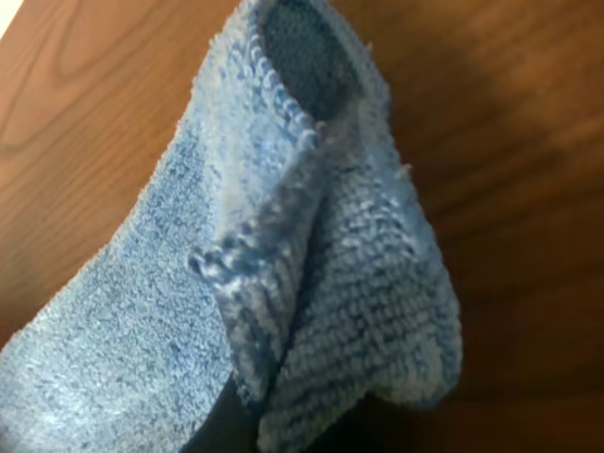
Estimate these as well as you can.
When you look at this picture and think about how far things are from the camera, which would you say is nearer, the spot at pixel (541,281) or the spot at pixel (152,57)?
the spot at pixel (541,281)
Give me the depth of the spot at pixel (162,122). Measure in centimetres.
15.1 cm
does the spot at pixel (101,186) sit further than 9.9 cm away from the lens
Yes or no?
yes
